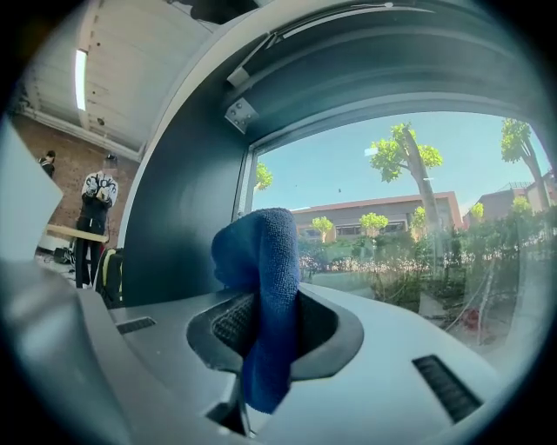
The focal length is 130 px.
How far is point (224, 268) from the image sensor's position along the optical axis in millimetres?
104

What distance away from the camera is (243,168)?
0.19 m

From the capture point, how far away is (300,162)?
17.8cm

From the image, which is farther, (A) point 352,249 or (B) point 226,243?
(A) point 352,249

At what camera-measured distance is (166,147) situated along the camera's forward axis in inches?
3.87

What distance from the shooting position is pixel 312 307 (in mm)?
71

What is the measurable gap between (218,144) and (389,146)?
21.8cm

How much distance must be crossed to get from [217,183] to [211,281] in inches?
4.68

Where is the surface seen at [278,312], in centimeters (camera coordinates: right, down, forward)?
(-0.1, 6.3, 7.8)

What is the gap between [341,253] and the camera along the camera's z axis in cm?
13.6

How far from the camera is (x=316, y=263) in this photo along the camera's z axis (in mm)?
146

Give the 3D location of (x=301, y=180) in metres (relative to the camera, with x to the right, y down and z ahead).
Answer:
(0.031, -0.053, 0.174)

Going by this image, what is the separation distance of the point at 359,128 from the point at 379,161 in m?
0.06

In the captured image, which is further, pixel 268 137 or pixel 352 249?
pixel 268 137

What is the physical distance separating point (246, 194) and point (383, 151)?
19.4 centimetres

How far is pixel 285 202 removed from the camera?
180 millimetres

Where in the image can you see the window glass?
(391, 225)

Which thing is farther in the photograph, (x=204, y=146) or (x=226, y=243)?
(x=204, y=146)
